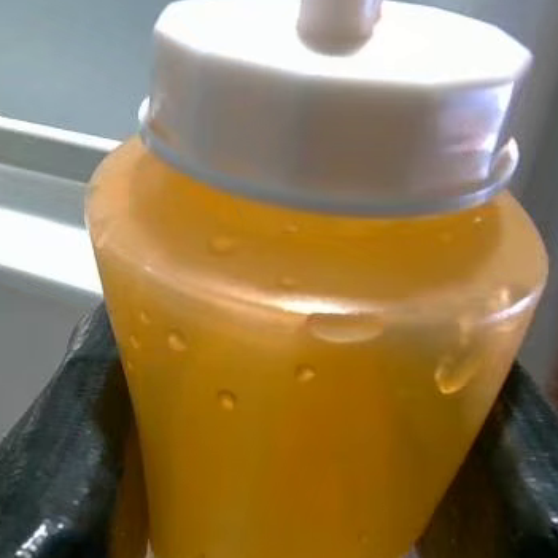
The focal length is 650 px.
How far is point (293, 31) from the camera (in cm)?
6.0
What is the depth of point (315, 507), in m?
0.06
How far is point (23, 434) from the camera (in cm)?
6.2
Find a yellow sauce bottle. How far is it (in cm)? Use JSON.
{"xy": [299, 224], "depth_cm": 5.8}
